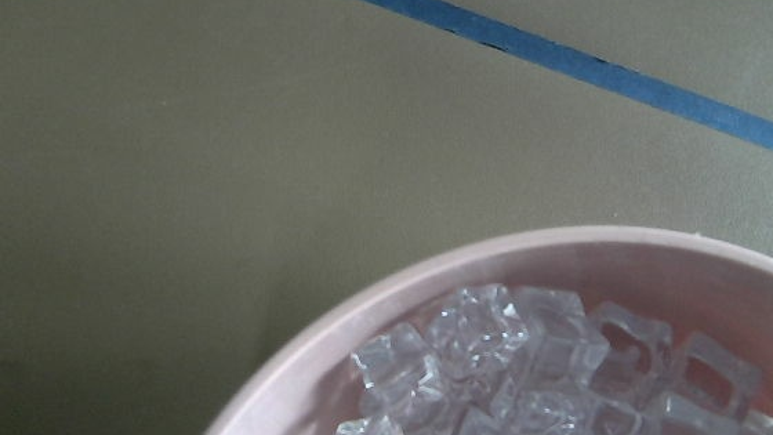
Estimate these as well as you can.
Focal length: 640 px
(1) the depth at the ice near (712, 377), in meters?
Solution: 0.186 meters
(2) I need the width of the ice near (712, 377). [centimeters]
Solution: 2.4 centimeters
